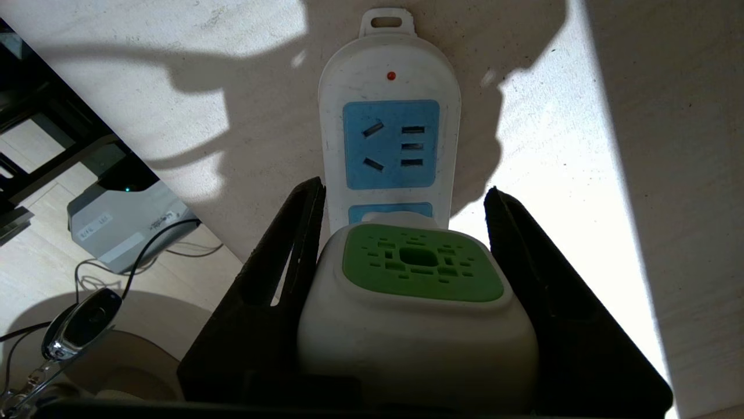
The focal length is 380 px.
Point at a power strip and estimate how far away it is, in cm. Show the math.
Location: (388, 89)
Edge pixels: (320, 122), (459, 116)
Size in the image = sqrt((459 - 320)^2 + (122 - 116)^2) = 139 px
Actual size ≈ 5.1 cm
Distance = focal length * actual size / size in the image = 380 * 5.1 / 139 = 13.9 cm
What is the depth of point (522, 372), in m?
0.07
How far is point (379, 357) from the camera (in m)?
0.07
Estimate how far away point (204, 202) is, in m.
0.20
